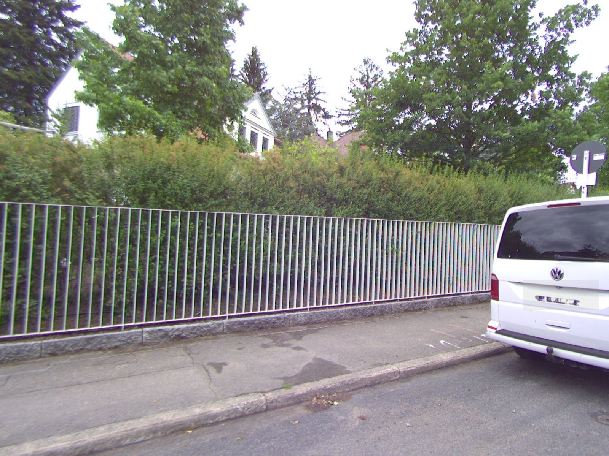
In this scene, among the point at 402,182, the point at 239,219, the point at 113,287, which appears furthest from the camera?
the point at 402,182

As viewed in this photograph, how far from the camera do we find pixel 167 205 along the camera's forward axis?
5.48m

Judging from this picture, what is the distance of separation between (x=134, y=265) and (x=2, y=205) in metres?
1.50

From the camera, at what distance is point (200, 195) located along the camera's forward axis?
5.36m

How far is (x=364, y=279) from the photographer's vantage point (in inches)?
258

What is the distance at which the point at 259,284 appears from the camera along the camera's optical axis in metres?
6.31

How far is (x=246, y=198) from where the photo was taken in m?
5.83

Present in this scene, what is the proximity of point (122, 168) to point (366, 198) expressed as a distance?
395cm

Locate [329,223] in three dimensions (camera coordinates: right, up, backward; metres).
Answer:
(0.44, 0.08, -6.44)

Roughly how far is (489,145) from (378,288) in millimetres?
8955

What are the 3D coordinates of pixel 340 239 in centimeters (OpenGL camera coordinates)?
(64, -20, -654)

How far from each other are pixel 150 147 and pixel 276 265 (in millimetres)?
2453

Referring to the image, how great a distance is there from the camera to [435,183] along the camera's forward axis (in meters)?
7.77

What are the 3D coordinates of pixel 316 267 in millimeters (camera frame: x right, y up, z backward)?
(222, -698, -6805)

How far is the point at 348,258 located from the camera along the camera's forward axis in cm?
646

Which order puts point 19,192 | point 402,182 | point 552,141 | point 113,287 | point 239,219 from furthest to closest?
point 552,141 → point 402,182 → point 239,219 → point 113,287 → point 19,192

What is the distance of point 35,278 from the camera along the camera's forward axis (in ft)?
14.4

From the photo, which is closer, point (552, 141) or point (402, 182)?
point (402, 182)

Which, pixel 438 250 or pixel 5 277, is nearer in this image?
pixel 5 277

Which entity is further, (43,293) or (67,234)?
(43,293)

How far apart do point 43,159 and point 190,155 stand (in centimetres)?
169

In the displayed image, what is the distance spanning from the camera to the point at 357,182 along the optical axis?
6815mm

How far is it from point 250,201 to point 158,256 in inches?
62.2
